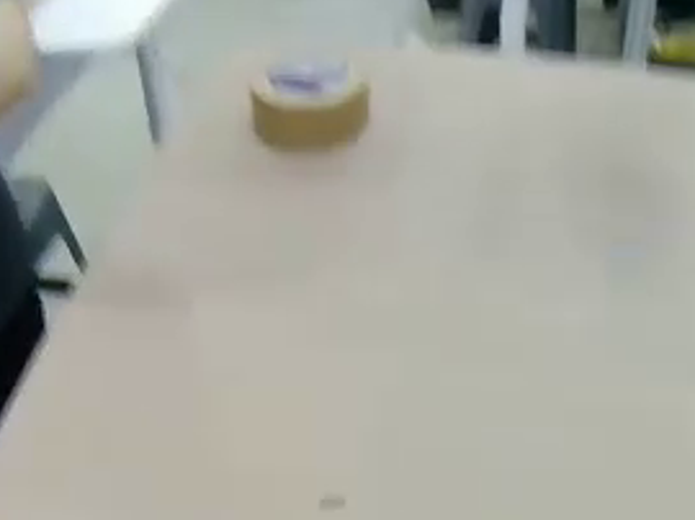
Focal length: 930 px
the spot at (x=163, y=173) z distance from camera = 83.7 centimetres
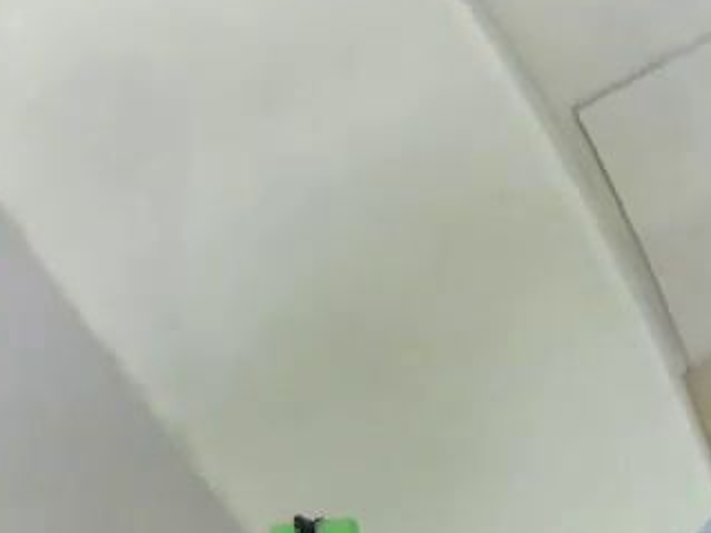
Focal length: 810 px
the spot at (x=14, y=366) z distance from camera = 40.4 centimetres
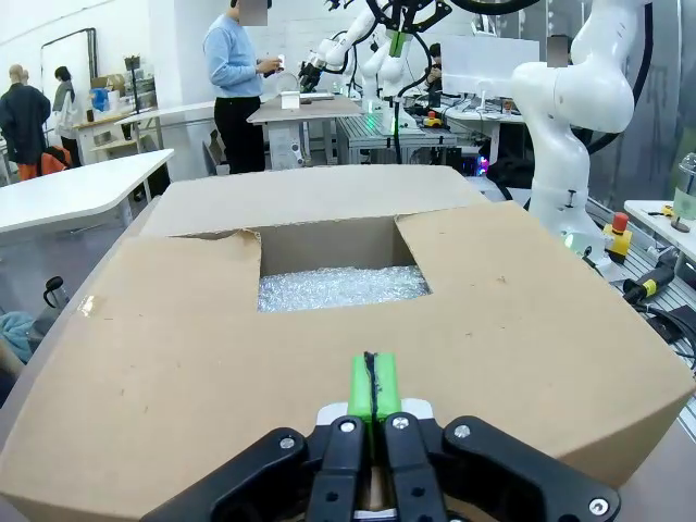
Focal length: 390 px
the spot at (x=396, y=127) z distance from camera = 205.3 centimetres
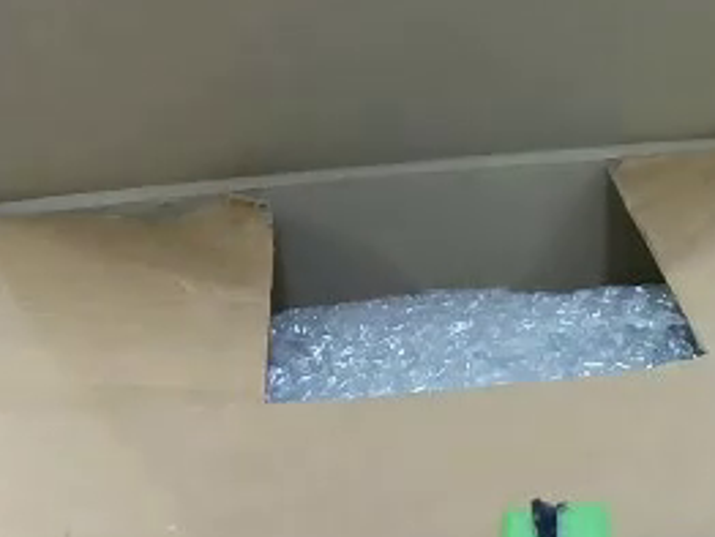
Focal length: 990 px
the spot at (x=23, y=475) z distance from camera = 20.3 centimetres
